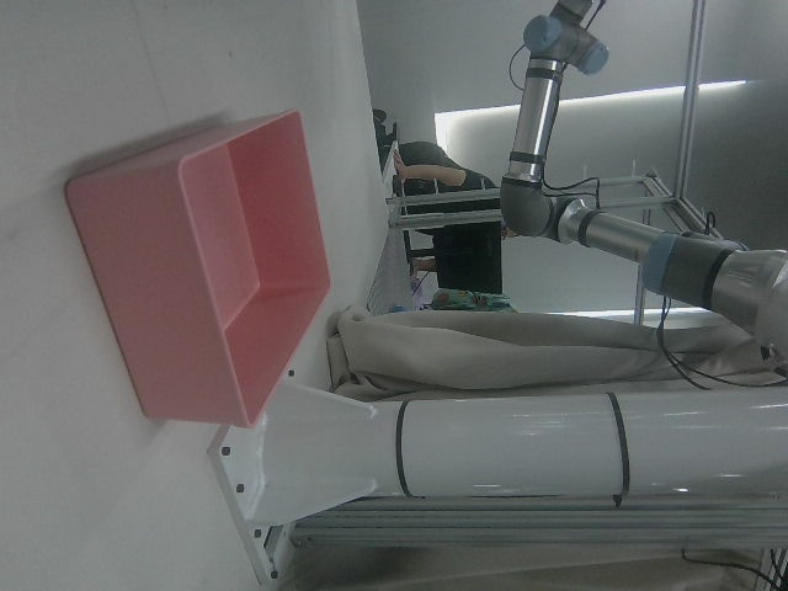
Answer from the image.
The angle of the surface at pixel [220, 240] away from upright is 90°.
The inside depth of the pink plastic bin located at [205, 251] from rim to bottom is 0.10 metres.
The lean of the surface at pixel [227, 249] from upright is 89°.
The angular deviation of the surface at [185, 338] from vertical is 4°.
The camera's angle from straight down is 81°.
